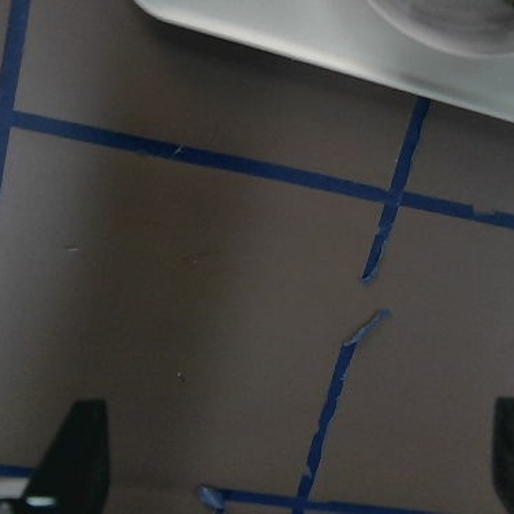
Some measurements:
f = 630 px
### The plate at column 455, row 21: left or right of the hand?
right

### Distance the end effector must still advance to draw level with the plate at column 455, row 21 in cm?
23.5 cm

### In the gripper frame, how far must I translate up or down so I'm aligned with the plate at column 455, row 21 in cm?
13.2 cm up

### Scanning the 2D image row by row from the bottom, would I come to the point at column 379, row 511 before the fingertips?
yes

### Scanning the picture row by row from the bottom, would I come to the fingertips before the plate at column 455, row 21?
yes

